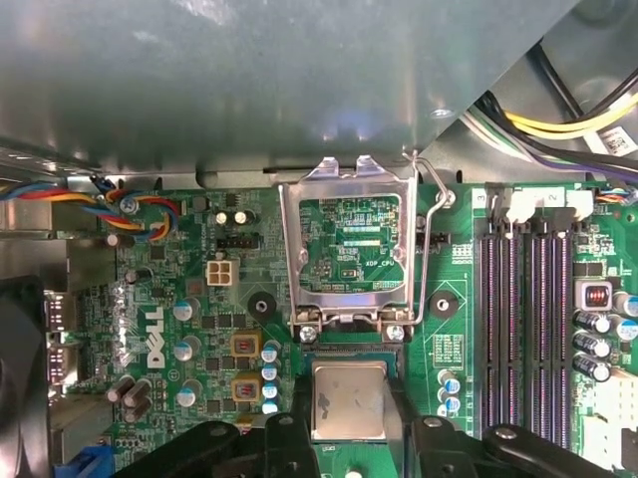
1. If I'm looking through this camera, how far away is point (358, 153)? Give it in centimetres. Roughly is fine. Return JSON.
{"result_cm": 14}
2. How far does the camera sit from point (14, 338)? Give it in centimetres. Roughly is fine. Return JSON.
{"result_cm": 11}
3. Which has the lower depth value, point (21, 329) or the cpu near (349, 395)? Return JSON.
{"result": "point (21, 329)"}
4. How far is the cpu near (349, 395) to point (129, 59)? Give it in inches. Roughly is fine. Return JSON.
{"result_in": 5}
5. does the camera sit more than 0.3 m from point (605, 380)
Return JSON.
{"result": false}
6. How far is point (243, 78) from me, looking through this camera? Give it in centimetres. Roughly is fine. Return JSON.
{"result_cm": 7}
